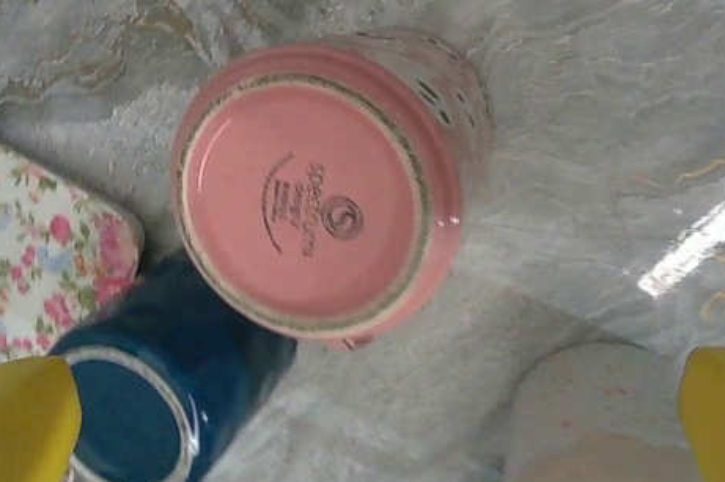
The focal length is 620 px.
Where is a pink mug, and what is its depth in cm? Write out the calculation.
Pixel: (331, 157)
Opposite edges: (181, 125), (461, 220)
Size in the image = √((461 - 181)² + (220 - 125)²) = 296 px
Actual size ≈ 8.0 cm
Distance = focal length · actual size / size in the image = 620 · 8.0 / 296 = 16.8 cm
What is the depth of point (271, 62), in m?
0.160
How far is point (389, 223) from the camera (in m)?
0.161
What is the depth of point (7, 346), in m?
0.361
